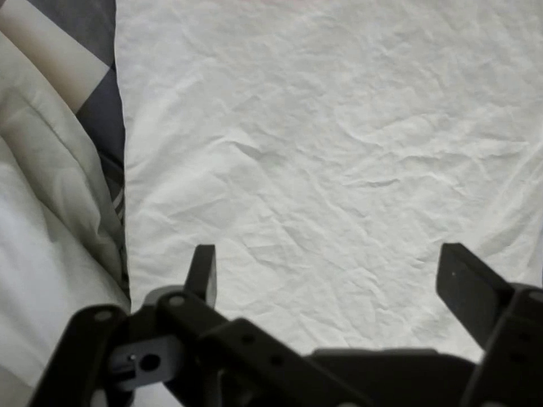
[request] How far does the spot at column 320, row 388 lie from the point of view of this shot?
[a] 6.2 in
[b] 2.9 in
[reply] [b] 2.9 in
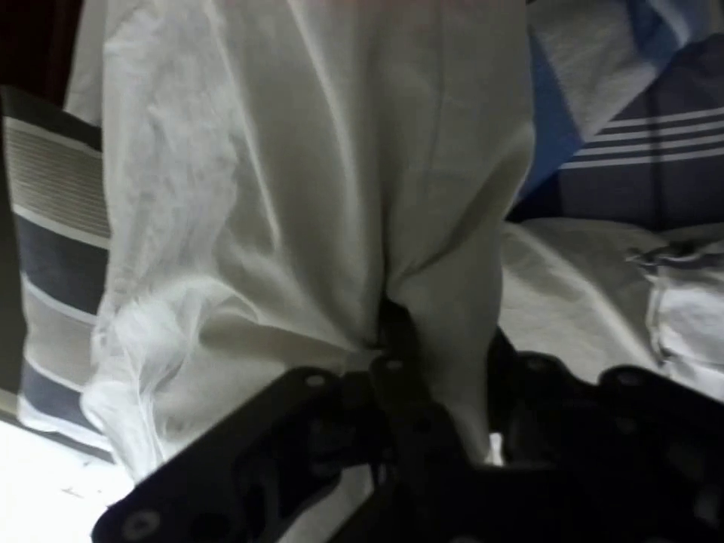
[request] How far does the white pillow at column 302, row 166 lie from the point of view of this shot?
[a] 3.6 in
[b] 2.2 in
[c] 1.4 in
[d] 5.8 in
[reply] [d] 5.8 in
